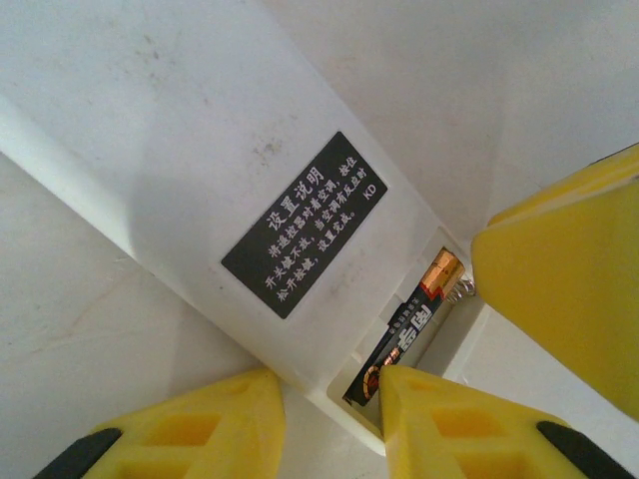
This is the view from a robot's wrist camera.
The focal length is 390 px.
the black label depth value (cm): 7.9
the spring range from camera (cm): 10.6
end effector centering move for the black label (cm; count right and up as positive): (-0.5, +4.0)
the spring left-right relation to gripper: right
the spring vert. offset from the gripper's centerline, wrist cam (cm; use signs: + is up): +1.4
